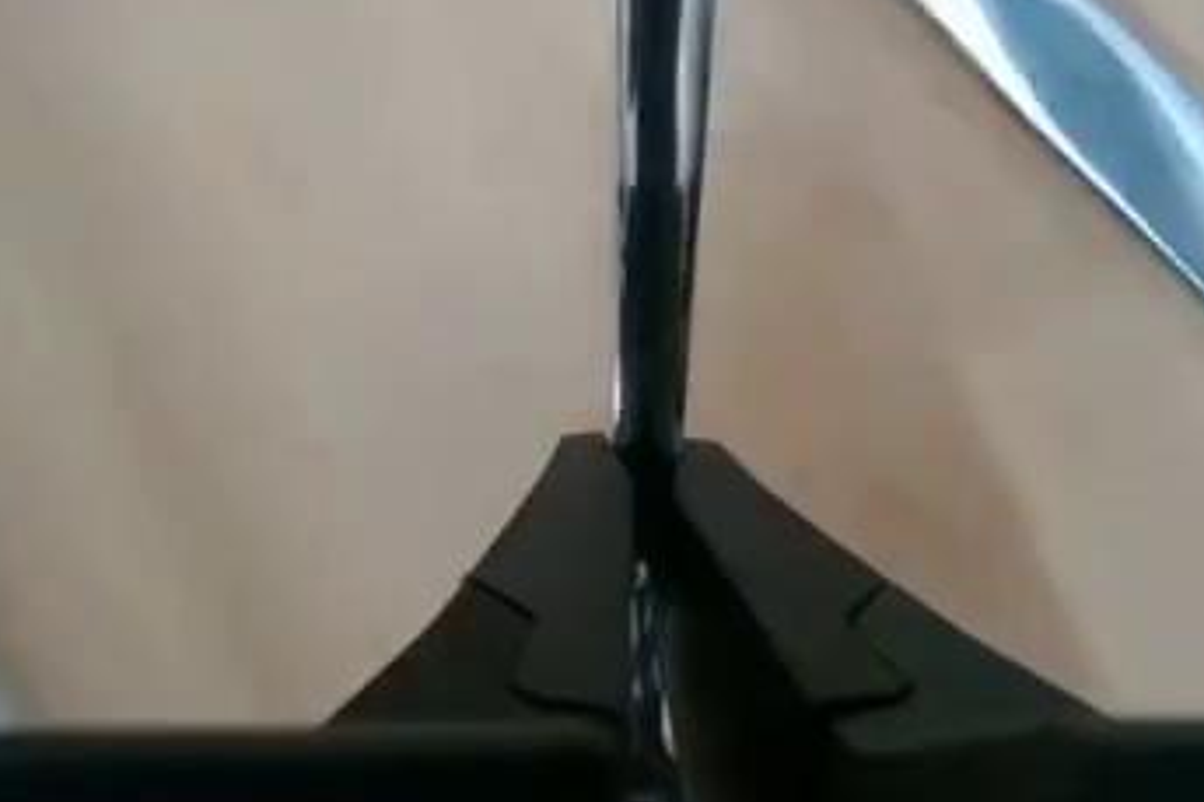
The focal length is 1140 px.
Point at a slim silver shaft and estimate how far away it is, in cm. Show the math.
Location: (1058, 50)
Endpoints: (1007, 96), (1099, 4)
Apparent size = √((1099 - 1007)² + (96 - 4)²) = 130 px
Actual size ≈ 1.9 cm
Distance = focal length × actual size / apparent size = 1140 × 1.9 / 130 = 16.7 cm
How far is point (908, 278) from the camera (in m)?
0.182
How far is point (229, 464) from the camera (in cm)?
21.0
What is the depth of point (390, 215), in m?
0.200
